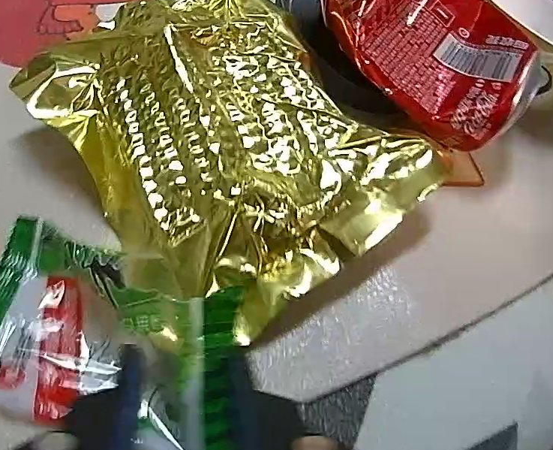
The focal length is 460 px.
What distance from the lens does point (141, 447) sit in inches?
4.50

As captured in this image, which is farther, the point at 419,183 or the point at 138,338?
the point at 419,183

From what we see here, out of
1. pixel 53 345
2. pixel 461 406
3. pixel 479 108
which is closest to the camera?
pixel 53 345

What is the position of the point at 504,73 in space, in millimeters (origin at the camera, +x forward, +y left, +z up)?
(168, -97, 61)

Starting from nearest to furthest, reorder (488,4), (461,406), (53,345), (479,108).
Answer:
(53,345) → (461,406) → (479,108) → (488,4)

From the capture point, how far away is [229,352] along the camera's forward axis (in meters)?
0.121

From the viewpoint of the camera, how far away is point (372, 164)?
15.4cm

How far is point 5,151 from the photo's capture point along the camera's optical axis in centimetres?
16.2

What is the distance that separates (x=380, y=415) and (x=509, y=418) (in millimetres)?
55

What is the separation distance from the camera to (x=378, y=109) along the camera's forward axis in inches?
7.33

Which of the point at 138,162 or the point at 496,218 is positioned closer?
the point at 138,162

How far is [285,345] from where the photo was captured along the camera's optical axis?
0.139m

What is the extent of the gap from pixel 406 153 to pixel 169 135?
0.081 m

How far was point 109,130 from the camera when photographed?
0.144 metres

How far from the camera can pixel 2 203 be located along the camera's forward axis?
14.8 centimetres

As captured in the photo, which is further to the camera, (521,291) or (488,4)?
(488,4)

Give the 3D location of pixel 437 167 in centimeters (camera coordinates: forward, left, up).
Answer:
(15.9, -5.9, 2.0)

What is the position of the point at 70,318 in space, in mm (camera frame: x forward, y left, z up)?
(122, 59, -27)

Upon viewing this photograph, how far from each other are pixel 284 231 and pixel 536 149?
0.171m

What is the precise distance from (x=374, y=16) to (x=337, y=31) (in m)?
0.017

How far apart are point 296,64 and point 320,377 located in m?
0.109

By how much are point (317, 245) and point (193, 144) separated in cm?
4.9

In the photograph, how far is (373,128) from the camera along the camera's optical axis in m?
0.161
